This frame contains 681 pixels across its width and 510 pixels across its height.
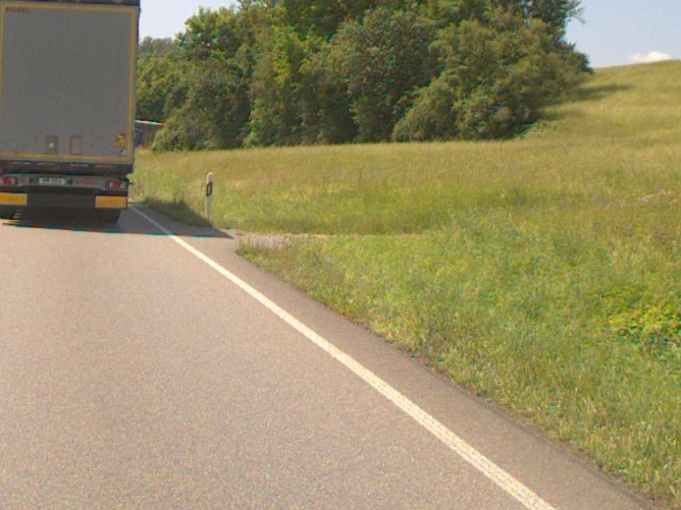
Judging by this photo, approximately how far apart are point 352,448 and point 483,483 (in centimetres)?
105

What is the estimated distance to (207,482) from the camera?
7.66 metres

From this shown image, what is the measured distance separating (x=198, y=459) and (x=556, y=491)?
1.70 m

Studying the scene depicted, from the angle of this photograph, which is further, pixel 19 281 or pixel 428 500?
pixel 19 281

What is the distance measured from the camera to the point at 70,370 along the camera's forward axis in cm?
1112

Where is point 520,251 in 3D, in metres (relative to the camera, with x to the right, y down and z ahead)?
(2.26, -0.05, 21.43)

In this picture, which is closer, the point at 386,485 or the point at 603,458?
the point at 386,485

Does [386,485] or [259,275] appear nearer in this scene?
[386,485]

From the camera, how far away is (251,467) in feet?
26.3

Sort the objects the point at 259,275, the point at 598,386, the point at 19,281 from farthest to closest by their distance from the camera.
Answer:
the point at 259,275 > the point at 19,281 > the point at 598,386

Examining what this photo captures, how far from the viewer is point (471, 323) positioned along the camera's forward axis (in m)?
14.1

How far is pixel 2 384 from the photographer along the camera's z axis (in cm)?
1038

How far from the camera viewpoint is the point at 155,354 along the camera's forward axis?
480 inches

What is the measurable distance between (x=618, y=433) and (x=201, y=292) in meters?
8.57

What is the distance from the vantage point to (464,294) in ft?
55.6

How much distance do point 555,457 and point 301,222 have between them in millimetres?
23697

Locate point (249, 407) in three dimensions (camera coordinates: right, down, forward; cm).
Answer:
(-55, 86, 988)

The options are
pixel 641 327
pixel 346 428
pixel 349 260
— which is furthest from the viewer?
pixel 349 260

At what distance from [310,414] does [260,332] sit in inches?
167

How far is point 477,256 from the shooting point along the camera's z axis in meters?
21.8

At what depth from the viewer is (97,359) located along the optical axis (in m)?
11.7

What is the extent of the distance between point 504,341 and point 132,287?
5.88m

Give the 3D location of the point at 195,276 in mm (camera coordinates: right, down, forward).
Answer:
(-1721, 248, 19564)
